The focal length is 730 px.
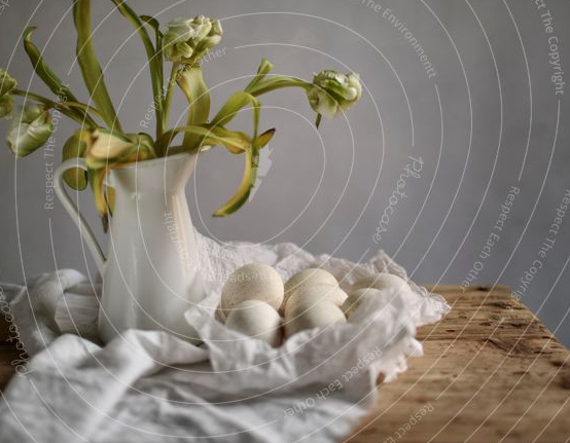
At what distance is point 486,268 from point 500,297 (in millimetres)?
560

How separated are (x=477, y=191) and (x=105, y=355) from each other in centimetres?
88

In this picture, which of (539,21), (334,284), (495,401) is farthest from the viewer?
(539,21)

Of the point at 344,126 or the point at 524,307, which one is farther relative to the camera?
the point at 344,126

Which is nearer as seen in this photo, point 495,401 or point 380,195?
point 495,401

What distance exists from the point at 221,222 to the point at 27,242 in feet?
1.13

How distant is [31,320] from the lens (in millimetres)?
670

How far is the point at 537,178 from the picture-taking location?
1.28m

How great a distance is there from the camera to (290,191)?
1.27 m

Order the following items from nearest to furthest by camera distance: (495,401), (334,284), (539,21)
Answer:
(495,401)
(334,284)
(539,21)

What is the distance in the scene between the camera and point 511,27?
1.23 meters

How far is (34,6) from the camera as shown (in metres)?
1.17

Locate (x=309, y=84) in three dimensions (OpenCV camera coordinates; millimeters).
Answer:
(20, -114, 607)

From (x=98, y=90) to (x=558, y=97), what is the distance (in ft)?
2.96

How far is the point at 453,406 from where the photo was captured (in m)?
0.55

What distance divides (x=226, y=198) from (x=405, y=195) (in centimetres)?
32

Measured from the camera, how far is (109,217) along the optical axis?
2.08 feet

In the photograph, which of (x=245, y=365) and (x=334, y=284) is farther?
(x=334, y=284)

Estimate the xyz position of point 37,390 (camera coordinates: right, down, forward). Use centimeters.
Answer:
(-18, 12, 54)

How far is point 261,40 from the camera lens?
121 cm

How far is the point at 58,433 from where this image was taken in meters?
0.51

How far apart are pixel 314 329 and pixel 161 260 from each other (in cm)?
14

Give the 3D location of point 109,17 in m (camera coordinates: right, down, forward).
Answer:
(-0.29, -0.33, 1.18)
